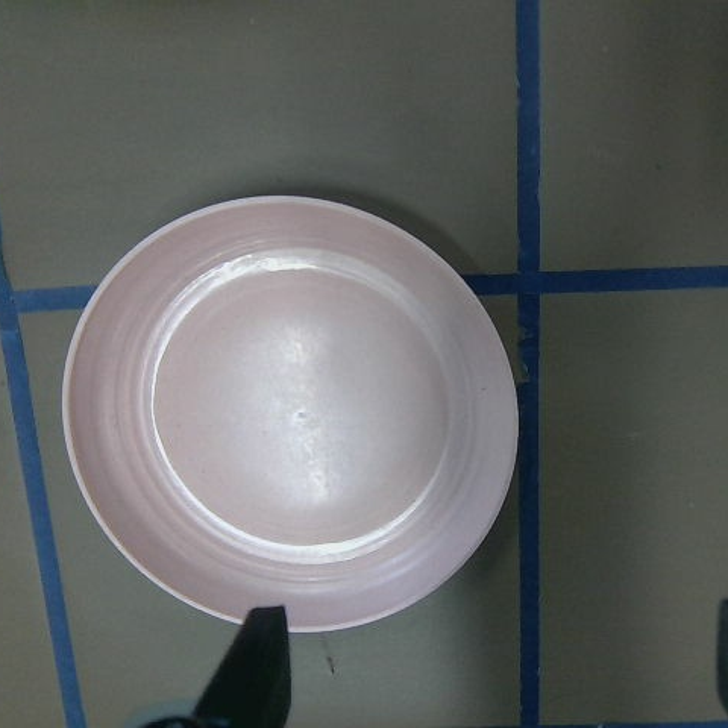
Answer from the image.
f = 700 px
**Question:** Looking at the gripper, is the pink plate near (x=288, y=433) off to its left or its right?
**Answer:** Left.

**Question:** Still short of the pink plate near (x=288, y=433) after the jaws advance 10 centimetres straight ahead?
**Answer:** Yep.

